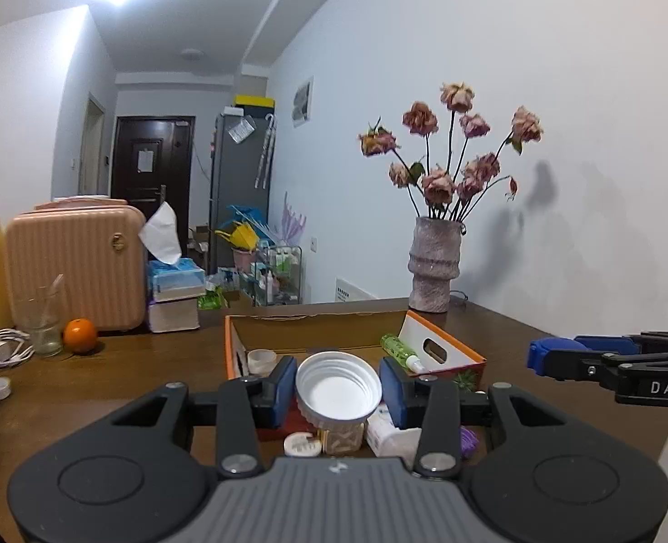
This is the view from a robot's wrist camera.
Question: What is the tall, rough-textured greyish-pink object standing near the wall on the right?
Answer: A flower vase

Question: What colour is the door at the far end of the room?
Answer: The door is dark brown.

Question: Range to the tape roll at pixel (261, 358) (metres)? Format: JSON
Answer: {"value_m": 0.501}

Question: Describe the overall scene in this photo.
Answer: A black gripper with blue fingertips holds a round, ridged white object above a dark wooden table indoors. On the table are an open box of assorted items, a vase of flowers, a suitcase, tissues and a piece of fruit. Behind it, a hallway leads to a dark door.

